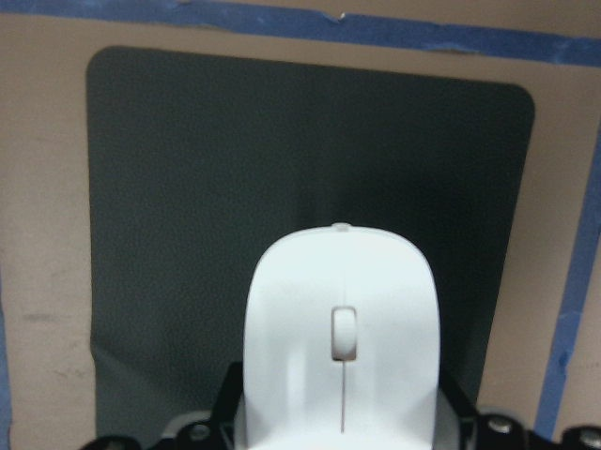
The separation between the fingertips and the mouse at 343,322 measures 4.3 cm.
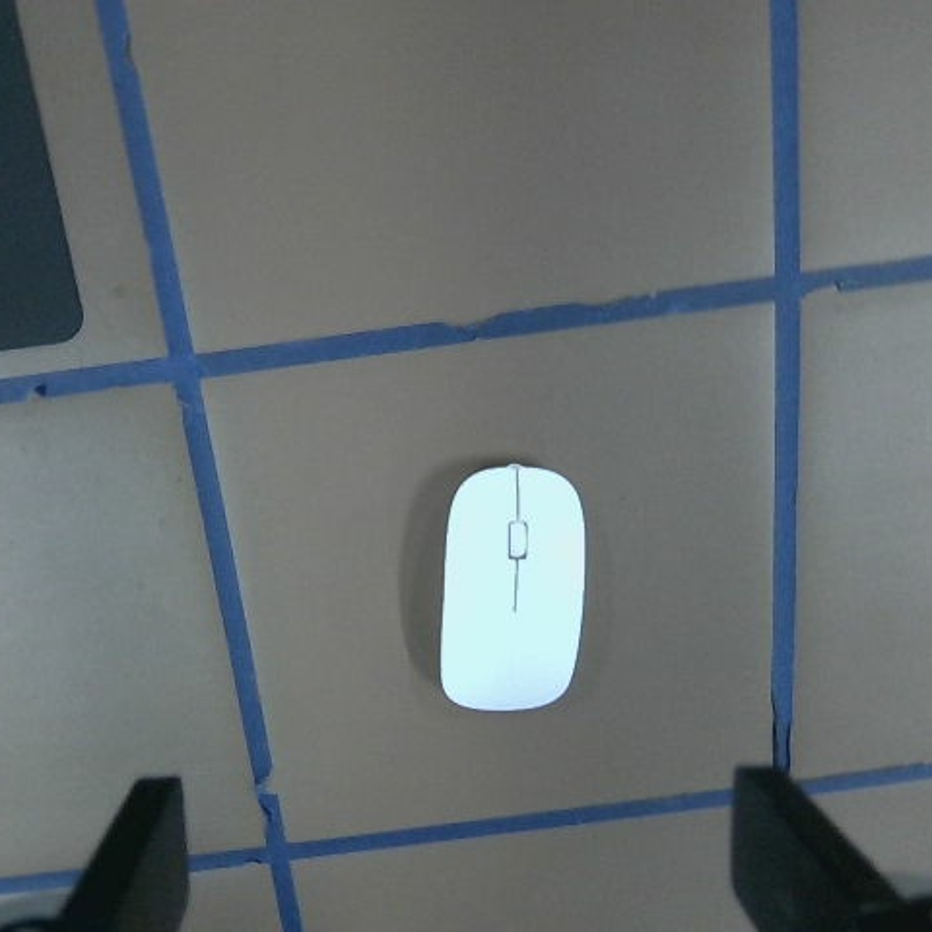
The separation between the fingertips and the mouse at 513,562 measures 22.8 cm.
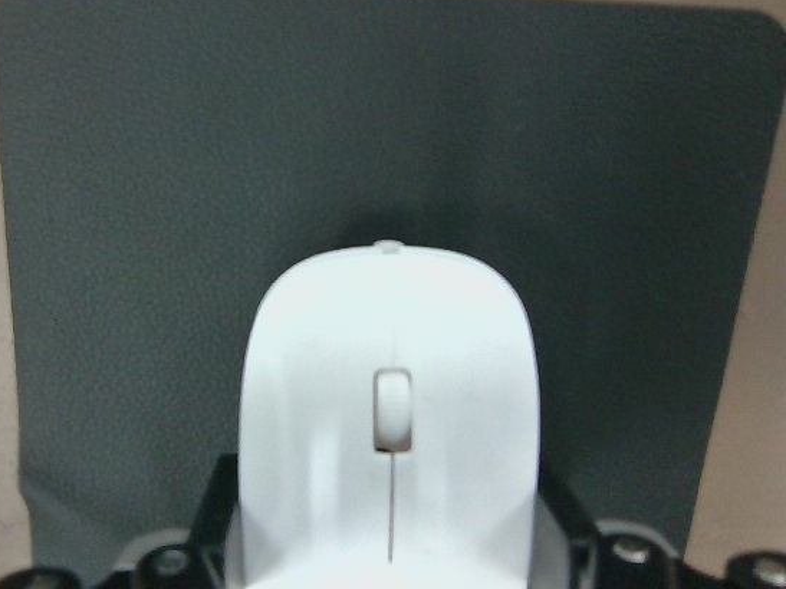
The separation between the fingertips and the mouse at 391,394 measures 4.7 cm.
